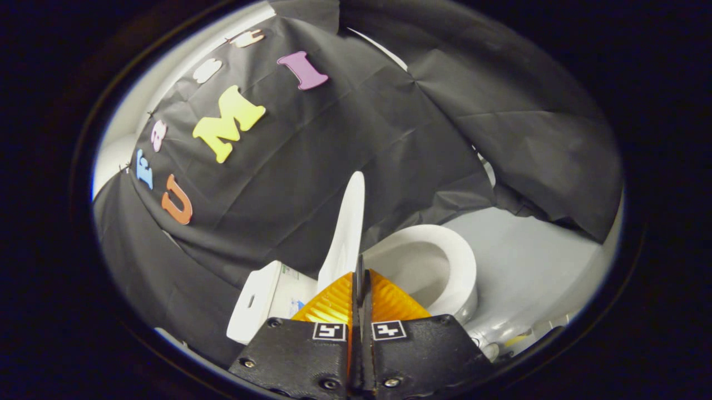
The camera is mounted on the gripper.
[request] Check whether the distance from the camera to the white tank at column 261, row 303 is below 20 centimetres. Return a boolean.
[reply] false
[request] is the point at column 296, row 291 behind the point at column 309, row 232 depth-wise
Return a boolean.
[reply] false
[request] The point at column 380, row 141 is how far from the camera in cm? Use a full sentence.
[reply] The estimated depth of the point at column 380, row 141 from the camera is 89.1 centimetres.
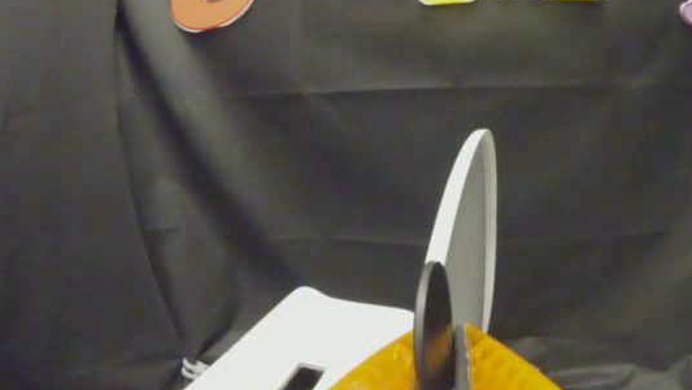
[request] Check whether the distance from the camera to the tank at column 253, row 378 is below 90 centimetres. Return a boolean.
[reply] true
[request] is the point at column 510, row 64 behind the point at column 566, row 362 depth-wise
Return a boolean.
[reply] false
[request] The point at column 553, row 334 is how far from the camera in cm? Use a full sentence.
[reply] The estimated depth of the point at column 553, row 334 from the camera is 99.0 centimetres.
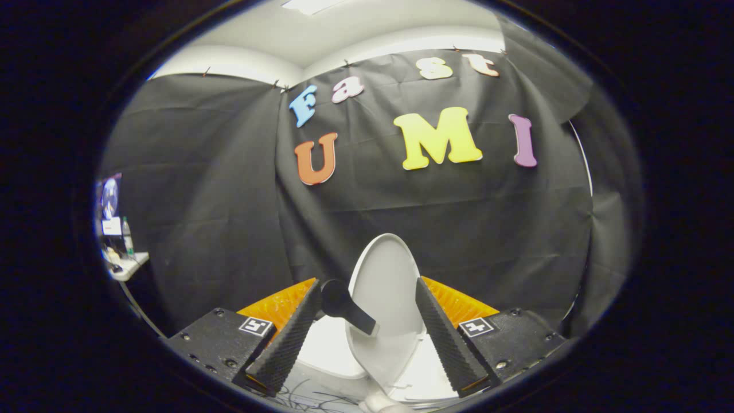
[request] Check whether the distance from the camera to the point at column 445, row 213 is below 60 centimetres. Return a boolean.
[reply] false
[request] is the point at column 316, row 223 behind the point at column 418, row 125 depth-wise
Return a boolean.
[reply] true
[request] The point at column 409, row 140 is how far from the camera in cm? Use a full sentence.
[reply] The estimated depth of the point at column 409, row 140 from the camera is 85.2 centimetres.
